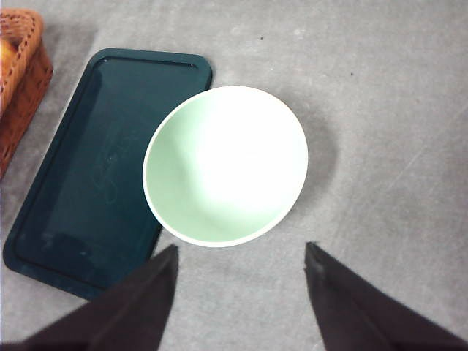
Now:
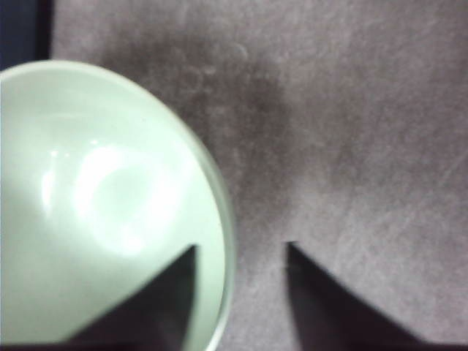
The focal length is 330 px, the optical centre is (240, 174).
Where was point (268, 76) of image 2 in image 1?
[319, 116]
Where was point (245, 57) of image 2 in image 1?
[308, 108]
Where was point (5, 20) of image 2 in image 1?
[186, 84]
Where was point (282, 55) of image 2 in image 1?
[327, 108]
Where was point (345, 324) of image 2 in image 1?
on the gripper
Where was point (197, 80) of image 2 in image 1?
hidden
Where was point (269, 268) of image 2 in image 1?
[313, 211]
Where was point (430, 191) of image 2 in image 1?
[401, 172]
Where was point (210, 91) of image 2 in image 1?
hidden
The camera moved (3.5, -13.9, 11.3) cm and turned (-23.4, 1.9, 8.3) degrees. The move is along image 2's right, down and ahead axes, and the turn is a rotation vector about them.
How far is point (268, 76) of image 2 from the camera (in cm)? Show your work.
Same point in image 1: (319, 116)
Lens distortion: small
With the camera's turn undone = (319, 116) rotated by (23.4, -1.9, -8.3) degrees = (299, -55)
Parallax in y = -55 - 76 = -131 px
Pixels from centre = -55 - 174 = -229 px
Depth = (focal length * move down - pixels from centre * move ahead) / parallax = (330 * (-13.9) - (-229) * 11.3) / (-131) = (-4587 - (-2587.7)) / (-131) = -1999.3 / (-131) = 15.3 cm
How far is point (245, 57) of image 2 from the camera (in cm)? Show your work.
Same point in image 1: (308, 108)
Lens distortion: small
With the camera's turn undone = (308, 108) rotated by (23.4, -1.9, -8.3) degrees = (286, -64)
Parallax in y = -64 - 57 = -121 px
Pixels from centre = -64 - 174 = -238 px
Depth = (focal length * move down - pixels from centre * move ahead) / parallax = (330 * (-13.9) - (-238) * 11.3) / (-121) = (-4587 - (-2689.4)) / (-121) = -1897.6 / (-121) = 15.7 cm
